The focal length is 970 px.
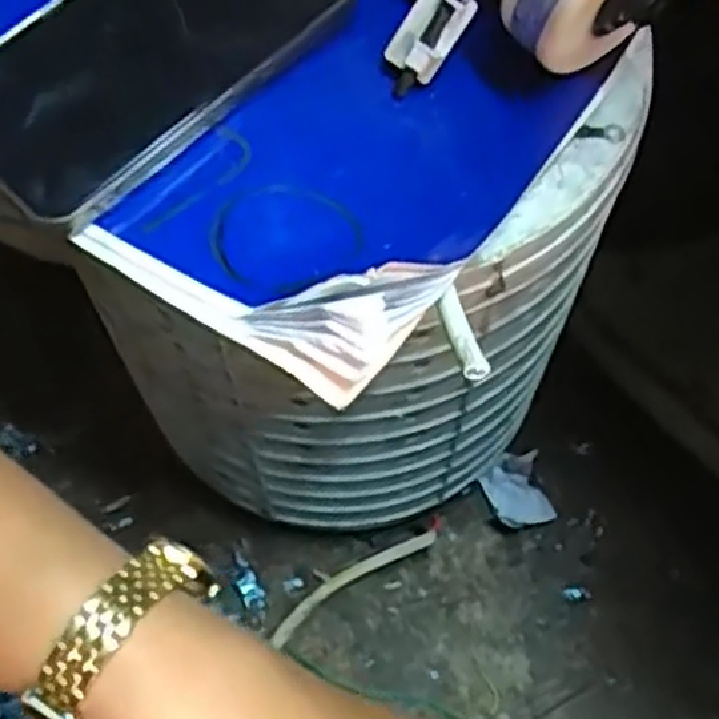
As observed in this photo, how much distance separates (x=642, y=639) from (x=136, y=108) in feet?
1.580

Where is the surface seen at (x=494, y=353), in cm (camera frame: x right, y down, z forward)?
(6.2, -0.3, 43.9)

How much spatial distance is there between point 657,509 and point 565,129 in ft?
1.226

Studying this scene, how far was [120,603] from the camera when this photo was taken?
9.16 inches

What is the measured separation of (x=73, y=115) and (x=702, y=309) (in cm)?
48.5

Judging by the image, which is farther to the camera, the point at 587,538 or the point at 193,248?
the point at 587,538

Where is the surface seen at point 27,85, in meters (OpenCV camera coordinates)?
(-0.125, -0.103, 0.364)

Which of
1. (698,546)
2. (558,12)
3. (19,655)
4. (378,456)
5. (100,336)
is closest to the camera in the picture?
(19,655)

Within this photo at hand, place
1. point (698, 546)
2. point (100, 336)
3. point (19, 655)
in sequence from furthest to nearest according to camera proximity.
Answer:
point (100, 336) > point (698, 546) > point (19, 655)

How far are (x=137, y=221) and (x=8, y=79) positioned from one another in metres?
0.075

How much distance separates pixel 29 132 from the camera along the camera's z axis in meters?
0.352

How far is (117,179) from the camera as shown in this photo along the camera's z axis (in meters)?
0.346

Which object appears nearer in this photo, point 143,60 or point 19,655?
point 19,655

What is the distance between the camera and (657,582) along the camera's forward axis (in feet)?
2.144

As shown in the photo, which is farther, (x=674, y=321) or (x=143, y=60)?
(x=674, y=321)

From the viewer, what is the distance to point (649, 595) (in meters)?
0.653

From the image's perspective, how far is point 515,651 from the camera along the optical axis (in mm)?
645

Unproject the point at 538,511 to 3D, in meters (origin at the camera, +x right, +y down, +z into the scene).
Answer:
(0.126, 0.106, 0.678)

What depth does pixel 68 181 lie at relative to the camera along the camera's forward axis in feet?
1.113

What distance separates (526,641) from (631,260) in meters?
0.271

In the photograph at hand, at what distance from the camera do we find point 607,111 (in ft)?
1.264

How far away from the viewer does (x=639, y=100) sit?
39.2 centimetres

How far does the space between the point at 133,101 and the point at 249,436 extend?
192 mm
